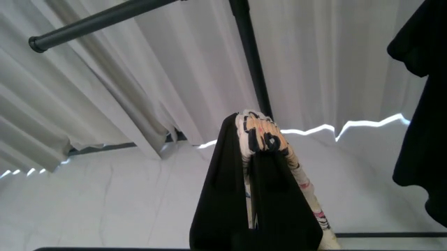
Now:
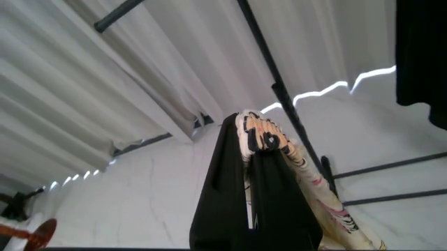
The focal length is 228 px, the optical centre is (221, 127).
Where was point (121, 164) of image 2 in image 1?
[75, 165]
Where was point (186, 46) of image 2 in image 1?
[170, 57]
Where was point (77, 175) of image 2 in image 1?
[19, 170]
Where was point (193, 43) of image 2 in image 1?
[178, 56]
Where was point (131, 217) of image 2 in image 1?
[73, 235]
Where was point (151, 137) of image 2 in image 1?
[114, 143]
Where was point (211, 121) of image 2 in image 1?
[185, 138]
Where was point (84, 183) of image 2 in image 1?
[25, 180]
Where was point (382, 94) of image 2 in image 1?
[367, 148]
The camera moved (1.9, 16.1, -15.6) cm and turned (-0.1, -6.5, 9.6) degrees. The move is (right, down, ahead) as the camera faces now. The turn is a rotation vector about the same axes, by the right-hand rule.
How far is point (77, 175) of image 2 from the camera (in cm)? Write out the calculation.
Same point in image 1: (19, 170)
Lens distortion: small
Without the rotation = (19, 170) rotated by (0.1, 6.5, -9.6) degrees = (70, 194)
Disparity in y = 194 - 175 = 19 px
Pixels from centre = 194 - 127 = 67 px
Depth = (focal length * move down - pixels from centre * move ahead) / disparity = (228 * 16.1 - 67 * (-15.6)) / 19 = (3670.8 - (-1045.2)) / 19 = 4716 / 19 = 248.2 cm
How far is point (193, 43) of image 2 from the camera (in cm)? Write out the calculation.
Same point in image 1: (178, 56)
Lens distortion: small
Without the rotation = (178, 56) rotated by (0.1, 6.5, -9.6) degrees = (193, 63)
Disparity in y = 63 - 43 = 20 px
Pixels from centre = 63 - 127 = -64 px
Depth = (focal length * move down - pixels from centre * move ahead) / disparity = (228 * 16.1 - (-64) * (-15.6)) / 20 = (3670.8 - 998.4) / 20 = 2672.4 / 20 = 133.6 cm
